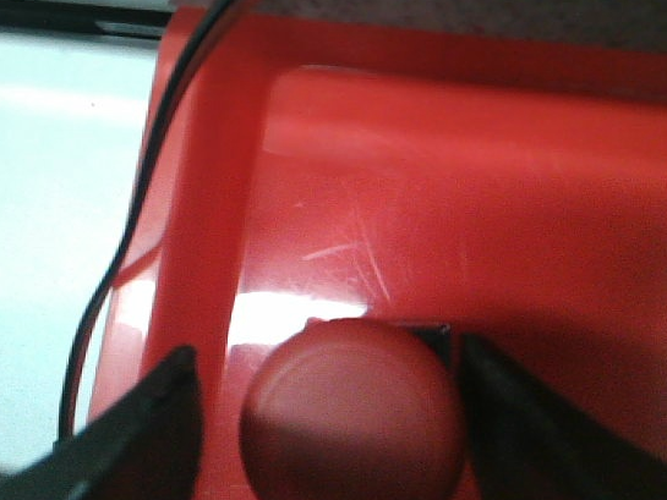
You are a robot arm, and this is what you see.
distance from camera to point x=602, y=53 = 14.1cm
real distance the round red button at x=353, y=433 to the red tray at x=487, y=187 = 9.8cm
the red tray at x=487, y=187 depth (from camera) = 17.5cm
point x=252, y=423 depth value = 10.4cm
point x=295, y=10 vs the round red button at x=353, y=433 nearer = the round red button at x=353, y=433
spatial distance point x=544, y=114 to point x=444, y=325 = 6.7cm
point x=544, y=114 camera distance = 17.4cm
